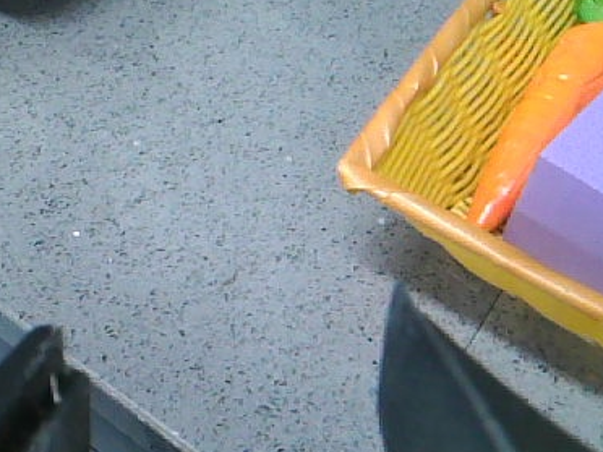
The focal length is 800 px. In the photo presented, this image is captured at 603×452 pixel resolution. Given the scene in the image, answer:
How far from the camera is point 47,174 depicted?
0.40 meters

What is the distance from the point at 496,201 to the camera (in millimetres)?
367

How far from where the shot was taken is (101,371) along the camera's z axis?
0.34 metres

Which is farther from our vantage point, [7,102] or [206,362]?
[7,102]

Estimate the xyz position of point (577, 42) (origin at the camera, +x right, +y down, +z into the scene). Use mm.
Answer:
(134, -90, 405)

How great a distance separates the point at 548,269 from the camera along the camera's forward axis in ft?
0.97

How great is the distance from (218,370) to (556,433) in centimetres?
26.5

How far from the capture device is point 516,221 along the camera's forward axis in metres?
0.36

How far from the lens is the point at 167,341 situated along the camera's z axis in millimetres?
347

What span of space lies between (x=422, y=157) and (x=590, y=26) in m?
0.13

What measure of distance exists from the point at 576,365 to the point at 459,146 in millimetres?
105

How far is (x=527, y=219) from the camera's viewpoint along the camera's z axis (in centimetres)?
35.1

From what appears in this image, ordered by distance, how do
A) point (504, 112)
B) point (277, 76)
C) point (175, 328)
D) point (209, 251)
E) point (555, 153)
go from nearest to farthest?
point (555, 153)
point (175, 328)
point (209, 251)
point (504, 112)
point (277, 76)

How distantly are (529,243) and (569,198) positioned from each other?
3.8cm

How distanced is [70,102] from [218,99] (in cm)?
8.2

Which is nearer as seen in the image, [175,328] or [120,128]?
[175,328]

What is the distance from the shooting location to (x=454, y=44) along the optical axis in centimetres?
37.3

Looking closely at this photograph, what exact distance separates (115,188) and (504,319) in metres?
0.19

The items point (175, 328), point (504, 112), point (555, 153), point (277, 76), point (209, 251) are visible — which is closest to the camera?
point (555, 153)

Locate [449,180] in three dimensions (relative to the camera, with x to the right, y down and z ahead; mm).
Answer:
(67, -21, 375)

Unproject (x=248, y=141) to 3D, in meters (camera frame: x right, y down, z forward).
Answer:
(-0.027, -0.044, 0.416)

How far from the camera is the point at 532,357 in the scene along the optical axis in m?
0.35
